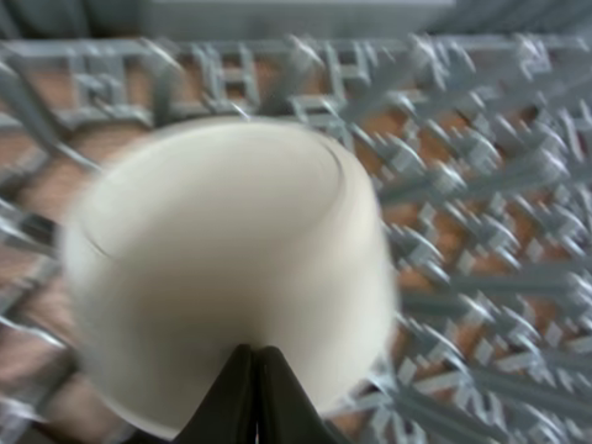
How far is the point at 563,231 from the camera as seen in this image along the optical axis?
10.25 inches

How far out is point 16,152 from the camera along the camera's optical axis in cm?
18.7

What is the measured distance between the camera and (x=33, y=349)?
0.180m

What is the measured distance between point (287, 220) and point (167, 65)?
68 mm

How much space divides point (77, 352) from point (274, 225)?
0.135m

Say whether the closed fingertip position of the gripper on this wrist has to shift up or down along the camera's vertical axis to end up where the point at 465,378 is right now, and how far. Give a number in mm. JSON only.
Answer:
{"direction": "down", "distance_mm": 55}

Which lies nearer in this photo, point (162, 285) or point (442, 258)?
point (162, 285)

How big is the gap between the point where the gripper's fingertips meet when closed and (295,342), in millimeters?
16

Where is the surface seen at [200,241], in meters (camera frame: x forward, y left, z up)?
(0.111, 0.027, -0.005)

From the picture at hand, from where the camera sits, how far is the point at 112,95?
0.196 metres

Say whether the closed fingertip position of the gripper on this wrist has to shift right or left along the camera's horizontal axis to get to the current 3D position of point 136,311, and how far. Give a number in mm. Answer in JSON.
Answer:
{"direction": "left", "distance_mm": 33}

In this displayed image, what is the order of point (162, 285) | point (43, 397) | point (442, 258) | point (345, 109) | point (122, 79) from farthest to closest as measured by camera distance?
point (442, 258) > point (345, 109) > point (122, 79) > point (43, 397) > point (162, 285)

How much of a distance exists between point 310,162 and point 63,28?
148mm

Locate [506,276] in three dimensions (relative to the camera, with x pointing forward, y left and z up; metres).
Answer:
(0.206, -0.102, -0.027)

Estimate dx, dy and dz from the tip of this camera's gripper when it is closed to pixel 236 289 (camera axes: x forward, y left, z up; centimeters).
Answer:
(1.2, 0.6, 1.7)

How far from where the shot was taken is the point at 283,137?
0.435 feet

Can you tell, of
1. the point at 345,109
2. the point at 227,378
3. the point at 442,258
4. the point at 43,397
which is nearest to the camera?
the point at 227,378

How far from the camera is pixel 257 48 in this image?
223mm

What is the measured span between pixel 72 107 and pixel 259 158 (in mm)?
132

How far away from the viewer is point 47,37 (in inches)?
7.28

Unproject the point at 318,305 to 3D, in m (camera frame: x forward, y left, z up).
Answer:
(0.112, -0.006, -0.023)

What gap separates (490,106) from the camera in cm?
26.2

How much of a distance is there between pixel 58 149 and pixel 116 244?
0.110 meters

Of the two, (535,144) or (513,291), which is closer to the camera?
(513,291)

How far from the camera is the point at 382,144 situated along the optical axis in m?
0.235

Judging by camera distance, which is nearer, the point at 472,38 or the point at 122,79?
the point at 122,79

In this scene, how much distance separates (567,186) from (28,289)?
0.325 meters
